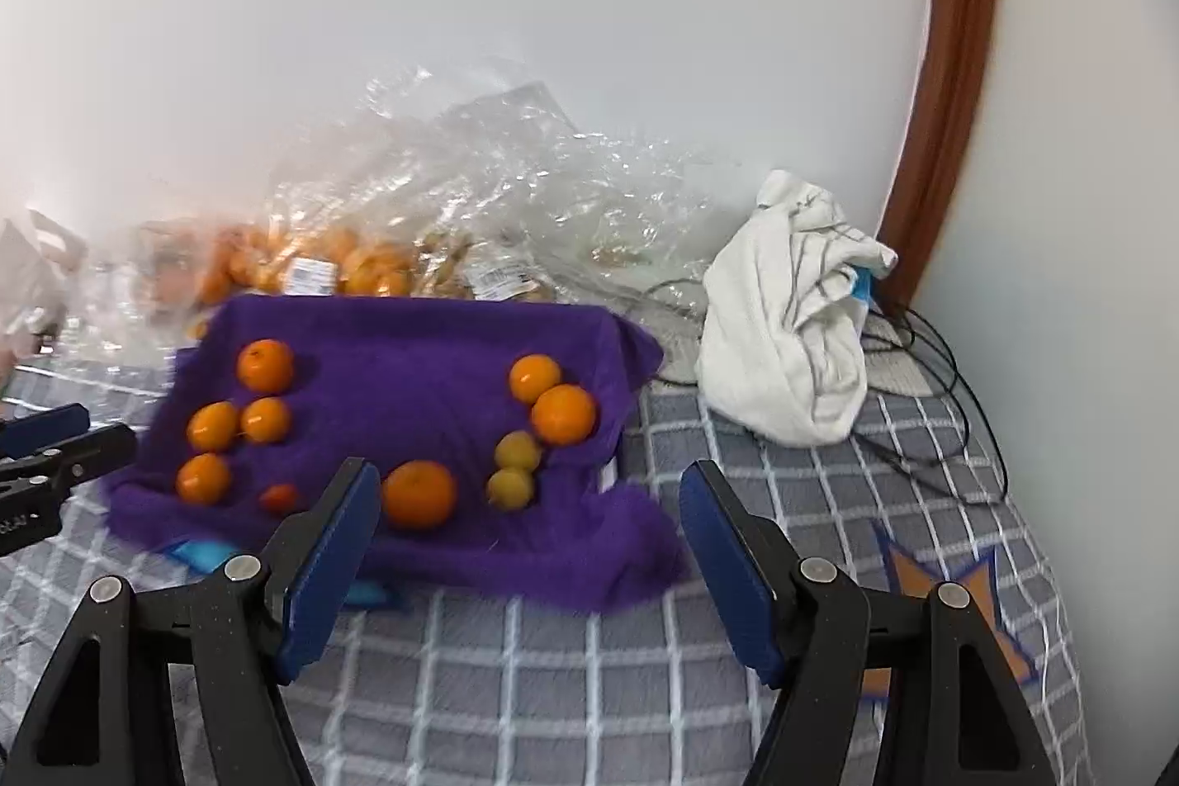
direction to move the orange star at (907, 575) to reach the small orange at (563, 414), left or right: left
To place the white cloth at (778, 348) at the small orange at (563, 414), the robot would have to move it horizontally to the left in the image.
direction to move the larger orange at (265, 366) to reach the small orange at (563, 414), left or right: right
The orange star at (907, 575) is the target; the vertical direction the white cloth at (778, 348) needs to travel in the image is down.
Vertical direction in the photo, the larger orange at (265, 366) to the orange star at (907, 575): down.
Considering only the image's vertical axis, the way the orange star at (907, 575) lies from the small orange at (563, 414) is down.
